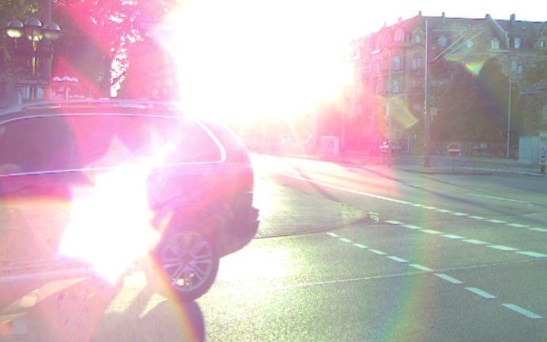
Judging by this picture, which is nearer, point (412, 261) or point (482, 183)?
point (412, 261)

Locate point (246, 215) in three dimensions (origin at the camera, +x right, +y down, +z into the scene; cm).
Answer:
(-29, 42, 689)

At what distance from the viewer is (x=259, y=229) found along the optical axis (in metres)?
6.65

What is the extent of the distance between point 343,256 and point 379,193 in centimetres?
1055

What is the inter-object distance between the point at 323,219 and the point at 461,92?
230 ft

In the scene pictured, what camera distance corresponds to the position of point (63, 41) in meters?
48.7

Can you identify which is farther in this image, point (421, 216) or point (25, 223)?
point (421, 216)

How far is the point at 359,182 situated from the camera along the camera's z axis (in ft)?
77.7

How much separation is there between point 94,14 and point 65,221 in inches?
1797

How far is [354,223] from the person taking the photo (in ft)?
41.5

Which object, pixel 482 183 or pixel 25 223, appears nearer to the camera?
pixel 25 223

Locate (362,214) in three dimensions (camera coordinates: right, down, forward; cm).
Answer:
(171, 81, 1400)

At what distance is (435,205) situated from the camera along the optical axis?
16.5 metres

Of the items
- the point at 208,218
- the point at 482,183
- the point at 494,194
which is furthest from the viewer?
the point at 482,183

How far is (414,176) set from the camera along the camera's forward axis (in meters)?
26.4

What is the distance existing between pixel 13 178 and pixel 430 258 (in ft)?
17.7

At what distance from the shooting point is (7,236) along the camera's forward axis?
514cm

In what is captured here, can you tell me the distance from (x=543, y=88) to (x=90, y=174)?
70.6 m

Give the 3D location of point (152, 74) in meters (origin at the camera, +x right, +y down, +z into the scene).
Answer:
(-9.33, -7.11, 50.97)

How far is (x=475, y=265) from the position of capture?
334 inches

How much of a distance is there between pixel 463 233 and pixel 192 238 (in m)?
6.52

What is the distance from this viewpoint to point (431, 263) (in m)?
8.60

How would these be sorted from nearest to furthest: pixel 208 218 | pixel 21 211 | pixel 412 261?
pixel 21 211 < pixel 208 218 < pixel 412 261
